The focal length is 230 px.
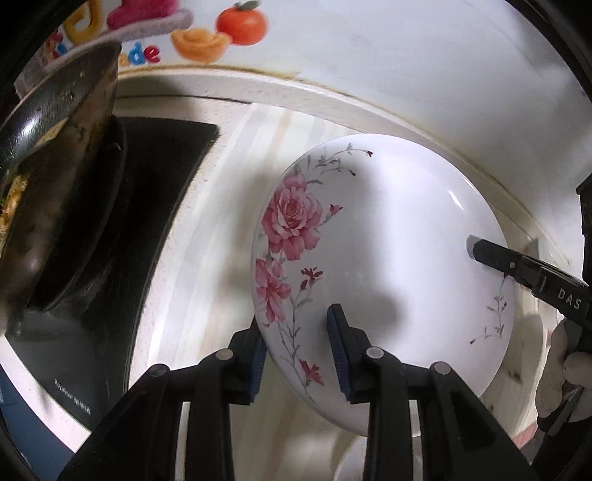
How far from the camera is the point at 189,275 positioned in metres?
0.20

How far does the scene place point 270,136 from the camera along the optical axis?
255 millimetres

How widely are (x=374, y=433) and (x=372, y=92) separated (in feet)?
1.04

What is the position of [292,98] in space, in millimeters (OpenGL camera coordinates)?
(-7, 204, -253)

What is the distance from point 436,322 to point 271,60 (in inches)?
13.20

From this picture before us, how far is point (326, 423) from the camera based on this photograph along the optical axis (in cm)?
18.3

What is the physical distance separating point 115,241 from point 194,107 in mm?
212

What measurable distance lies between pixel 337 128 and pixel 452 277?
23.8 cm

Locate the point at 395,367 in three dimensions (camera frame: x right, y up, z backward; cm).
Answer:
(3.6, -4.3, -7.0)

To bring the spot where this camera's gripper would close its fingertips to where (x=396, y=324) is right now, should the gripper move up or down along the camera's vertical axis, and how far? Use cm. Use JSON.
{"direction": "down", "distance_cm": 2.1}

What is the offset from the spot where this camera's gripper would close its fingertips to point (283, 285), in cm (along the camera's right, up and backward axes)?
(-0.8, 1.4, -0.2)

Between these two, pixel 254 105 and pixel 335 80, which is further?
pixel 254 105

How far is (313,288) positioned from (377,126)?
250 mm

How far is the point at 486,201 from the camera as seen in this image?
1.003ft

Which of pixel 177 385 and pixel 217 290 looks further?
pixel 217 290

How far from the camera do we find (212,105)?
0.26 metres

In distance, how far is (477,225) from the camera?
0.15 metres

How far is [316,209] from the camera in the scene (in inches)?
6.13

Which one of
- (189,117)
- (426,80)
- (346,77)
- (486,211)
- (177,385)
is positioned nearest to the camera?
(177,385)

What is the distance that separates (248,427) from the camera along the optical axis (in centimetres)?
17.1

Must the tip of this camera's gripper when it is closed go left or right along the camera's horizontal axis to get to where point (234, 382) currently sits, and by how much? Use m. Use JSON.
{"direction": "left", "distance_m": 0.022}

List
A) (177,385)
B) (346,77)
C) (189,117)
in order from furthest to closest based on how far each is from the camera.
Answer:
(189,117)
(346,77)
(177,385)

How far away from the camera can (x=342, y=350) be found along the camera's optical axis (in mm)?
89

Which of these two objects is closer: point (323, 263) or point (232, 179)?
point (323, 263)

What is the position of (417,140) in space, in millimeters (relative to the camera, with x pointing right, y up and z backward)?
(172, 157, -261)

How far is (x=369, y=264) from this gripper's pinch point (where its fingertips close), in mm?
68

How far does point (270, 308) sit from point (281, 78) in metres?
0.28
